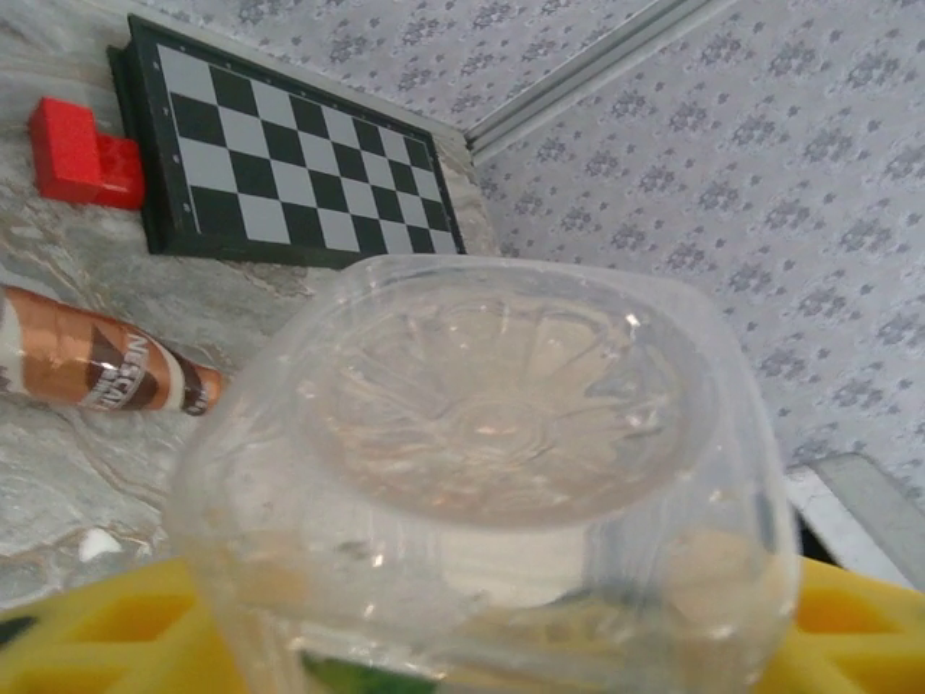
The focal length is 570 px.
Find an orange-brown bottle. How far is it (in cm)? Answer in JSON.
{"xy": [101, 365], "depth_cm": 31.3}
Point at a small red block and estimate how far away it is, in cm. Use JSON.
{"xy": [72, 152], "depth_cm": 37.1}
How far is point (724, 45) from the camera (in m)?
0.716
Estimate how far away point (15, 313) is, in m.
0.286
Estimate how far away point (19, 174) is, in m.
0.370
